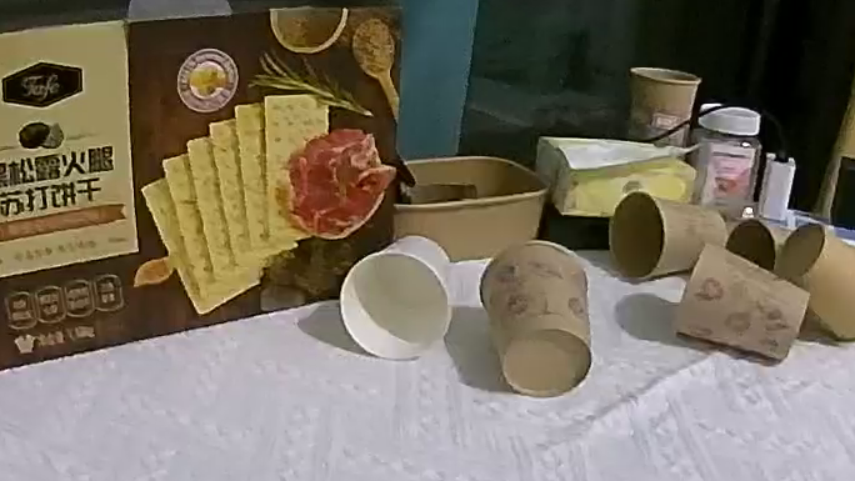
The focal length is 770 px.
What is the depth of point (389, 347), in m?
0.50
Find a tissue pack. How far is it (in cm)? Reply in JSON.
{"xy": [616, 175], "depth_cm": 65.6}
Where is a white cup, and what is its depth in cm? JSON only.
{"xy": [398, 297], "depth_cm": 49.5}
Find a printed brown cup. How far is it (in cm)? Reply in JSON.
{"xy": [535, 319], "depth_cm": 45.4}
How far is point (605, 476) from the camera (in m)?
0.41
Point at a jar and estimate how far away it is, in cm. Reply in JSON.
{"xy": [731, 154], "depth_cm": 77.1}
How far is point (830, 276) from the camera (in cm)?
52.3
